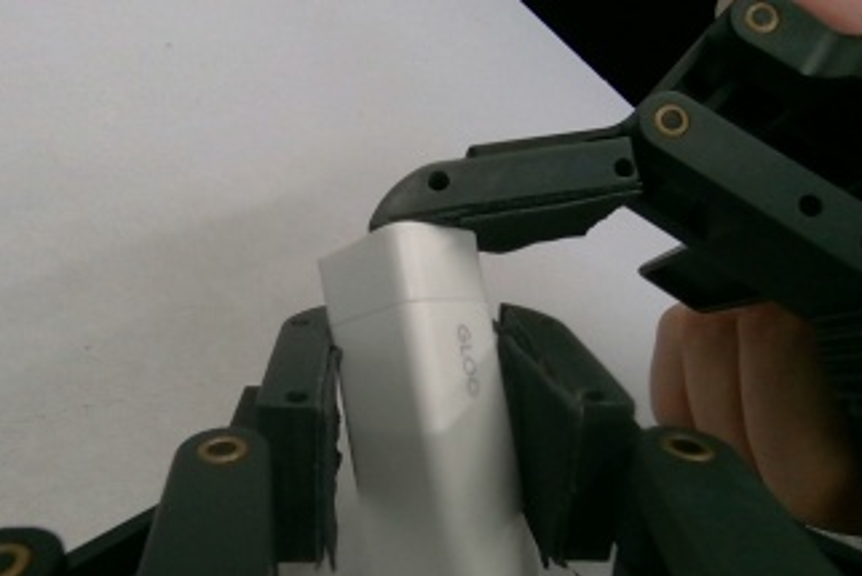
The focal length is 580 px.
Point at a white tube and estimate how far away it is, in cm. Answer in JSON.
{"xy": [456, 569], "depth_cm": 8.0}
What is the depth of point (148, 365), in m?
0.149
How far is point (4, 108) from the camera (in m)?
0.173
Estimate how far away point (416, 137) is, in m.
0.269
